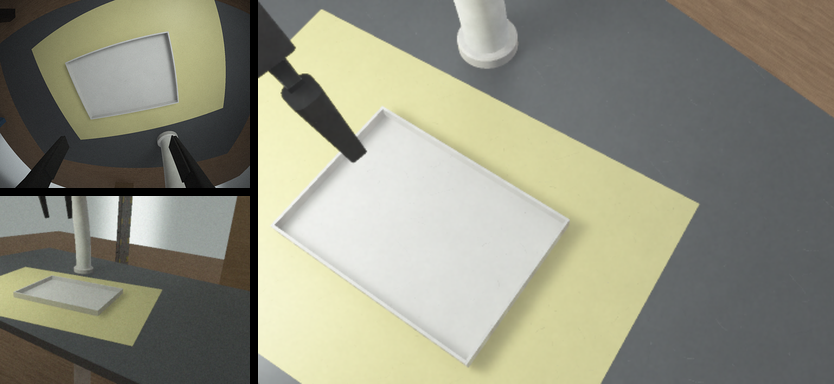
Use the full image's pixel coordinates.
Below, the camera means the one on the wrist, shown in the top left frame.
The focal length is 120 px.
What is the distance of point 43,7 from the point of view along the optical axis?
0.779 metres

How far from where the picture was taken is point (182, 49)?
11.65 inches

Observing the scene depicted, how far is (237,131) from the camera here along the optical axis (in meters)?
0.419

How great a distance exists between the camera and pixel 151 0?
0.243m

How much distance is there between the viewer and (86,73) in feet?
1.158

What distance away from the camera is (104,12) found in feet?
0.885

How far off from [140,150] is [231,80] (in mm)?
489

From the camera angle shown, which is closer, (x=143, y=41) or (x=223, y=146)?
(x=143, y=41)

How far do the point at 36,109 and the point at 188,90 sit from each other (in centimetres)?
65.2

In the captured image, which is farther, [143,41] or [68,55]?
[68,55]

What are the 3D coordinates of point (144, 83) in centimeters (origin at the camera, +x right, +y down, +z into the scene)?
(5.8, -3.2, 35.1)

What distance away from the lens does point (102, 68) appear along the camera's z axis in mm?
341

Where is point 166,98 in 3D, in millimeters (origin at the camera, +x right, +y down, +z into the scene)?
(135, 15, 367)

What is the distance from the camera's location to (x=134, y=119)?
16.52 inches

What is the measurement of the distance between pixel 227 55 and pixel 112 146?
0.596 metres

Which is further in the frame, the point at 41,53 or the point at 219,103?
the point at 219,103

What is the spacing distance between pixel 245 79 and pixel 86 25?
615mm

